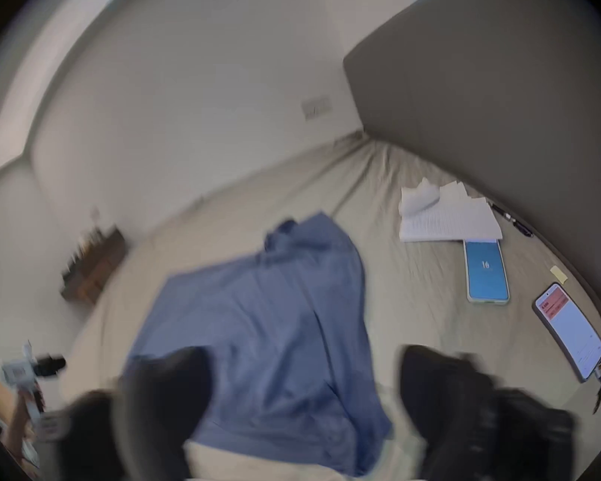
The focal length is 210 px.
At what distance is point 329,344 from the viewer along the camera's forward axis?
294 millimetres

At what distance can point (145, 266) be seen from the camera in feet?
3.16

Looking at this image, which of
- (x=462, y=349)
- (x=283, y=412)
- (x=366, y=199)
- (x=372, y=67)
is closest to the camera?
(x=462, y=349)

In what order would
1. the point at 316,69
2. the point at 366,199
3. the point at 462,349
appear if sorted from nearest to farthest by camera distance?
the point at 462,349, the point at 366,199, the point at 316,69

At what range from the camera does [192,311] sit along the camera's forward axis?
19.48 inches

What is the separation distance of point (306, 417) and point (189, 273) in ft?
1.98

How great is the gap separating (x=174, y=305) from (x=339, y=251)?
504 millimetres

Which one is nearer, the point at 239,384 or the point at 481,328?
the point at 481,328

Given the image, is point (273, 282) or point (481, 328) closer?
point (481, 328)

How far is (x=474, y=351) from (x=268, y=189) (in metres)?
0.98

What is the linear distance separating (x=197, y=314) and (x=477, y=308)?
1.916 ft

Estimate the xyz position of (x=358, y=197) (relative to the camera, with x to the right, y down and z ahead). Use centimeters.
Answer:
(16.9, -12.7, 60.0)

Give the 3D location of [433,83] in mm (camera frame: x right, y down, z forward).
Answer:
(326, -399, 365)

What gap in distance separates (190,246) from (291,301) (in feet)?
2.17

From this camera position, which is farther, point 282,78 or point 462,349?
point 282,78

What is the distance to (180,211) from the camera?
1.54 m

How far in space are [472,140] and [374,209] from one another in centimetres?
30.6

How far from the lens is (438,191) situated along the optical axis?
1.421 feet

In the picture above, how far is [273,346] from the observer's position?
330 mm

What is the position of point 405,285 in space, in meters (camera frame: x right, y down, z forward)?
(0.174, 0.072, 0.316)

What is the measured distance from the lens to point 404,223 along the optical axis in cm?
43.3

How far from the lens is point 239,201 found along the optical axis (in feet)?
3.39

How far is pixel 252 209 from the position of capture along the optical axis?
2.831 feet
